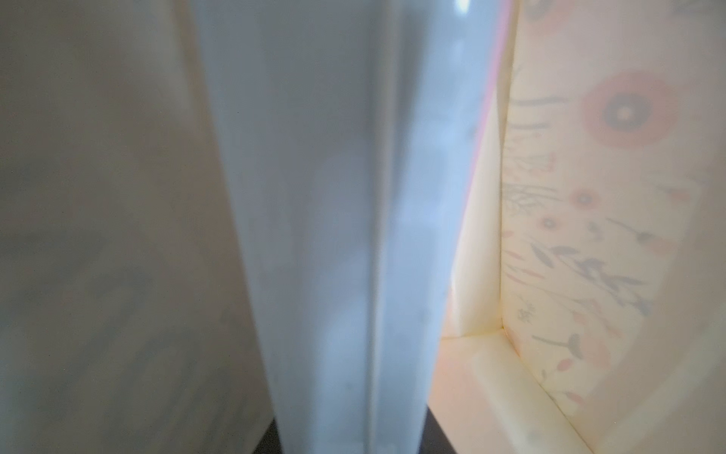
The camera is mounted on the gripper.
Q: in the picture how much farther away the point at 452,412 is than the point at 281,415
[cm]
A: 12
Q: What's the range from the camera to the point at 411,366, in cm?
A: 7
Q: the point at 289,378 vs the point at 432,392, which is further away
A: point at 432,392
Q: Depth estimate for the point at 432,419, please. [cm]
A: 7
